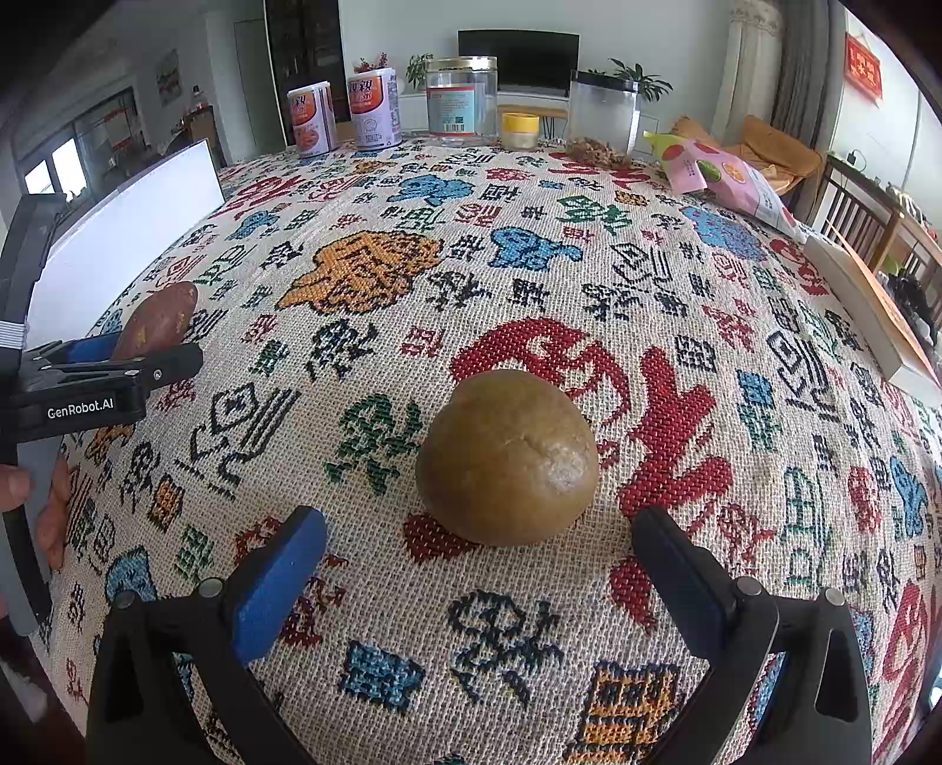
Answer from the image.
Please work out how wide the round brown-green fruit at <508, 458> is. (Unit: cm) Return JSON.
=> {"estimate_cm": 4.6}
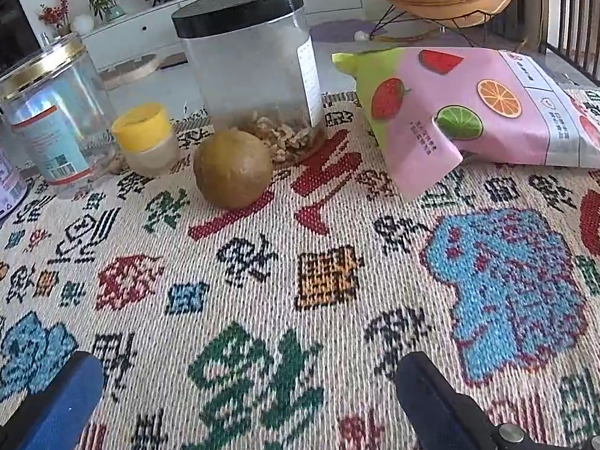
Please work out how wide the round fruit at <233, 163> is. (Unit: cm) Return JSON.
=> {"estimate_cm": 4.6}
